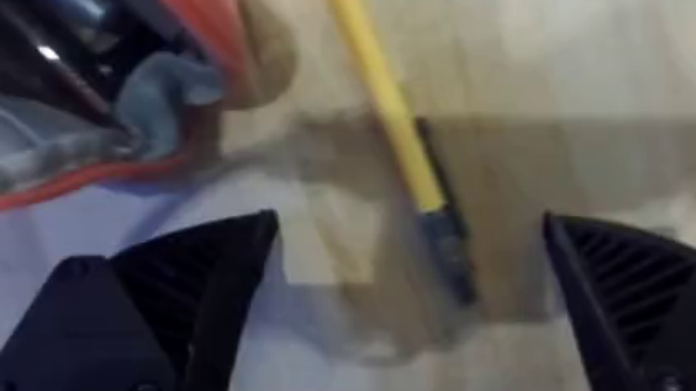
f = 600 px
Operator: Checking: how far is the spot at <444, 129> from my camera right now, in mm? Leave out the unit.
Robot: 202
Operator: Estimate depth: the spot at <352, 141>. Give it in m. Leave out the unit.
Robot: 0.206
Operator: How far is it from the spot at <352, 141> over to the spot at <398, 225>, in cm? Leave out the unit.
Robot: 3.3
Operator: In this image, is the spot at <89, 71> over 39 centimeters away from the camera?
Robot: No
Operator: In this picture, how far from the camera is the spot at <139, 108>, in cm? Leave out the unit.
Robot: 16.6
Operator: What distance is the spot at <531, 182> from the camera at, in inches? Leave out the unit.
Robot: 8.0
